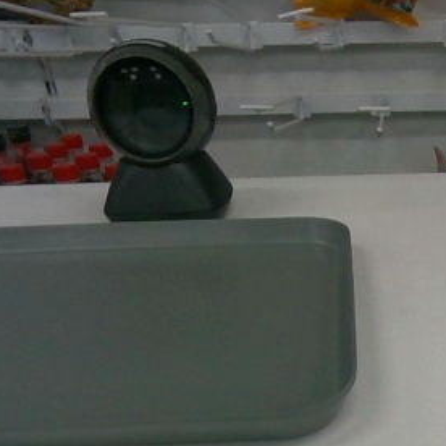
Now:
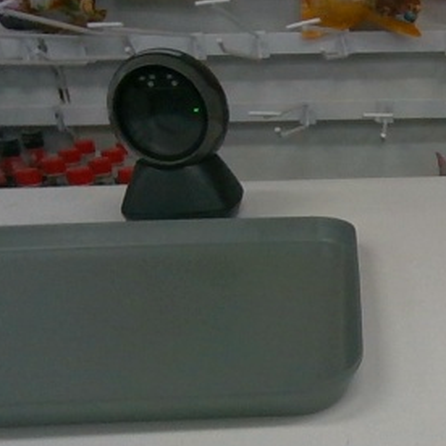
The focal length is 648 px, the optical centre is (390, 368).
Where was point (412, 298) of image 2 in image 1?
[411, 305]
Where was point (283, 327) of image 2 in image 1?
[273, 338]
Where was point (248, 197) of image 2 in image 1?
[237, 196]
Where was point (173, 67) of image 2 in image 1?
[156, 59]
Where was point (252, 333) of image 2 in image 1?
[240, 345]
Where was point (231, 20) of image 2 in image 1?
[223, 9]
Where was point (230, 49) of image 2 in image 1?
[220, 40]
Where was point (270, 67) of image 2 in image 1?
[263, 58]
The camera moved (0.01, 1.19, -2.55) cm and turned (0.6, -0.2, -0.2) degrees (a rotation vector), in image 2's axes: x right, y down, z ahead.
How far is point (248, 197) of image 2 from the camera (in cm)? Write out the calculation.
In image 1: (237, 196)
Lens distortion: small
With the camera's turn undone = (237, 196) rotated by (-0.6, 0.2, 0.2) degrees = (240, 203)
Parallax in x = 240 - 248 = -8 px, too small to triangulate
Depth by eye ≈ 64.6 cm
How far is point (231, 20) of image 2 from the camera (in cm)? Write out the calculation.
In image 1: (223, 9)
Lens distortion: small
With the camera's turn undone = (223, 9) rotated by (-0.6, 0.2, 0.2) degrees = (228, 18)
Parallax in x = 228 - 231 = -3 px, too small to triangulate
Depth by eye ≈ 101.4 cm
